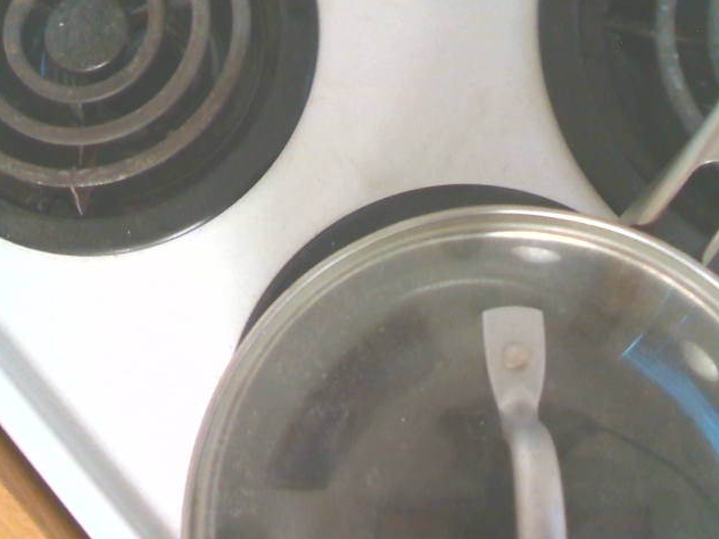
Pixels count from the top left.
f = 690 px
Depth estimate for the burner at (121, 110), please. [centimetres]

28.5

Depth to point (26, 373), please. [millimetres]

280

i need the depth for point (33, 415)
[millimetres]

273

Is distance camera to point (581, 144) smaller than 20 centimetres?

no

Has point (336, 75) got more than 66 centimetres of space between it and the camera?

no

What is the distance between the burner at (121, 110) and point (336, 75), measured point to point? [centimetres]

9.0

